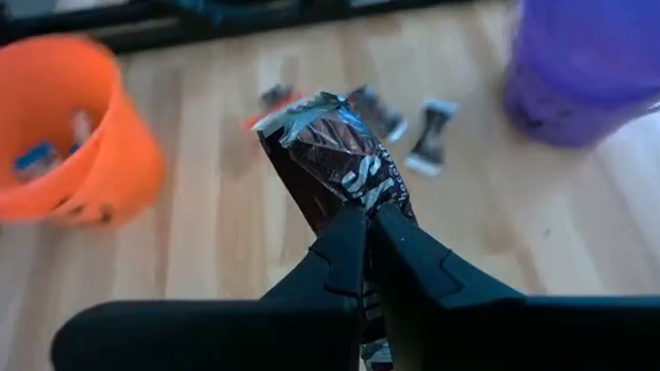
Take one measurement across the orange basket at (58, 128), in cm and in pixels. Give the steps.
Actual span ≈ 15.4 cm
Edge pixels: (67, 35), (67, 224)
Span in pixels = 224 - 35 = 189 px
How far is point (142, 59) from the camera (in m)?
0.451
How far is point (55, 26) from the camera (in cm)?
46.2
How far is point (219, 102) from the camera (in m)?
0.409
